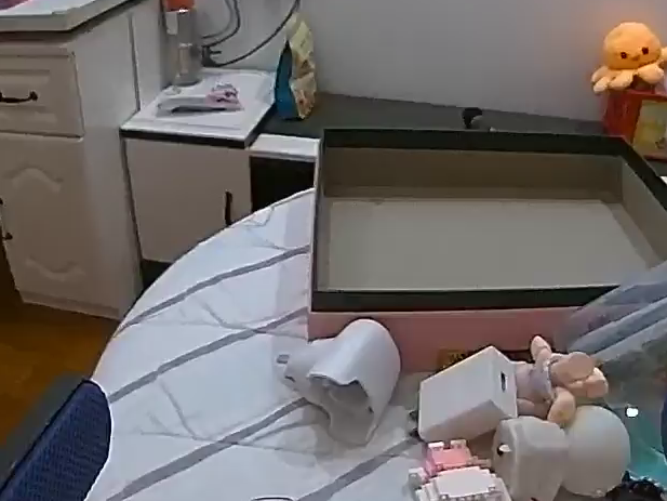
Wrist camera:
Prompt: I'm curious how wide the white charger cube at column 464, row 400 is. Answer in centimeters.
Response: Looks like 5.7 centimeters.

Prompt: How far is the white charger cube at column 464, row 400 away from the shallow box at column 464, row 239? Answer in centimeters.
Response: 20.8 centimeters or so.

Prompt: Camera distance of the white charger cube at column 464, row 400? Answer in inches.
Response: Roughly 13.0 inches from the viewpoint.

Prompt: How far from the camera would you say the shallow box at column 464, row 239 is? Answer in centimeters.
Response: 52.5 centimeters or so.

